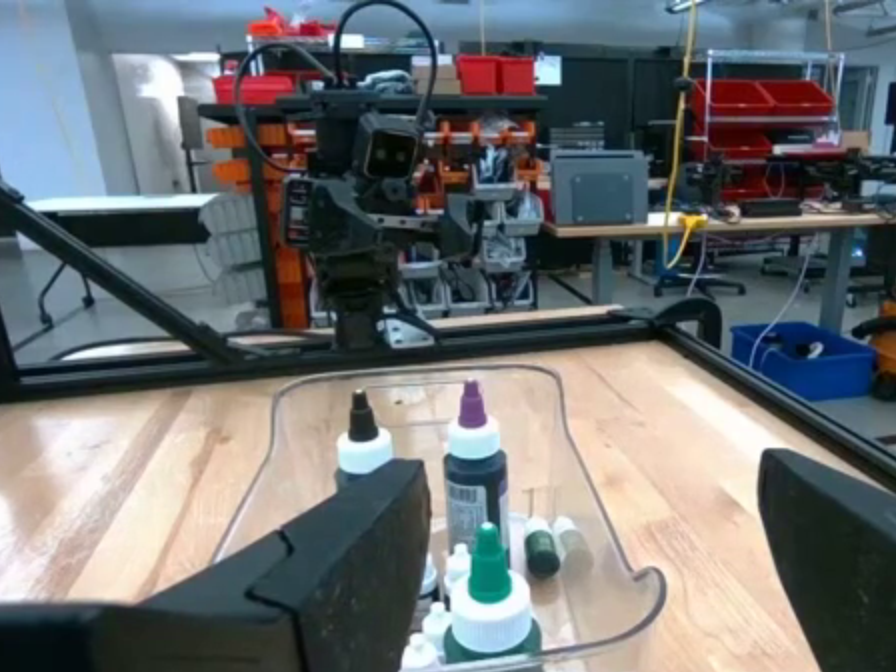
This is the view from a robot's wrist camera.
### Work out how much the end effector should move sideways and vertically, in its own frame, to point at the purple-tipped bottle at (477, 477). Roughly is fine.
Shift 0.04m to the left and 0.09m down.

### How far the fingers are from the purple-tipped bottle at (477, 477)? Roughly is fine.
The gap is 0.18m.

